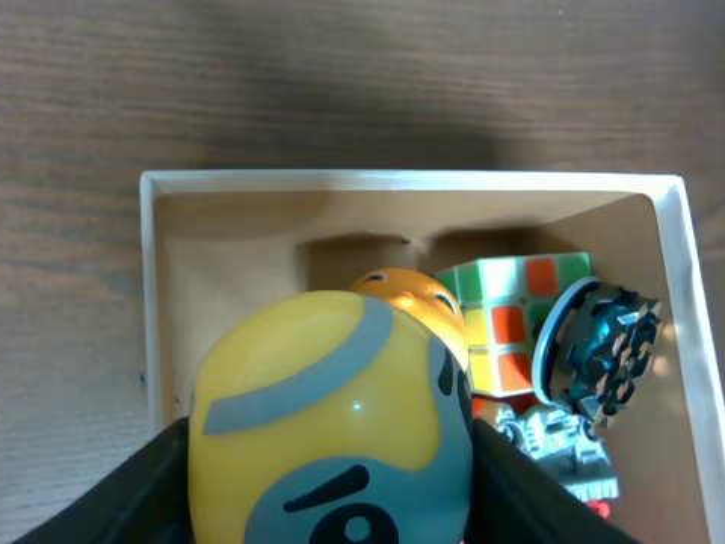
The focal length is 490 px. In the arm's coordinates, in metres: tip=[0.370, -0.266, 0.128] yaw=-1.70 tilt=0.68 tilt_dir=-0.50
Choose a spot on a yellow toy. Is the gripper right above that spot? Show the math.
Yellow toy: at (333, 414)
Spot straight below the gripper: (315, 446)
Offset right in the image ≈ -0.004 m
Offset up in the image ≈ 0.009 m
Image right, in the arm's axes = (cos(yaw), sin(yaw)) = (cos(-1.70), sin(-1.70)) = (-0.129, -0.992)
Image up, in the arm's axes = (-sin(yaw), cos(yaw)) = (0.992, -0.129)
Move = offset right · image right + offset up · image up = -0.004 · (-0.129, -0.992) + 0.009 · (0.992, -0.129) = (0.009, 0.003) m
New position = tip + move = (0.370, -0.266) + (0.009, 0.003) = (0.379, -0.263) m
Distance to move = √(0.009² + 0.003²) = 0.009 m
Lined up (within 0.02 m)? 0.009 < 0.02, so yes
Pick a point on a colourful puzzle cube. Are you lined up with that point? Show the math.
Colourful puzzle cube: at (506, 287)
Spot straight below the gripper: (315, 446)
Offset right in the image ≈ 0.104 m
Offset up in the image ≈ 0.046 m
Image right, in the arm's axes = (cos(yaw), sin(yaw)) = (cos(-1.70), sin(-1.70)) = (-0.129, -0.992)
Image up, in the arm's axes = (-sin(yaw), cos(yaw)) = (0.992, -0.129)
Move = offset right · image right + offset up · image up = 0.104 · (-0.129, -0.992) + 0.046 · (0.992, -0.129) = (0.032, -0.109) m
New position = tip + move = (0.370, -0.266) + (0.032, -0.109) = (0.402, -0.375) m
Distance to move = √(0.032² + (-0.109)²) = 0.114 m
Lined up (within 0.02 m)? 0.114 ≥ 0.02, so no
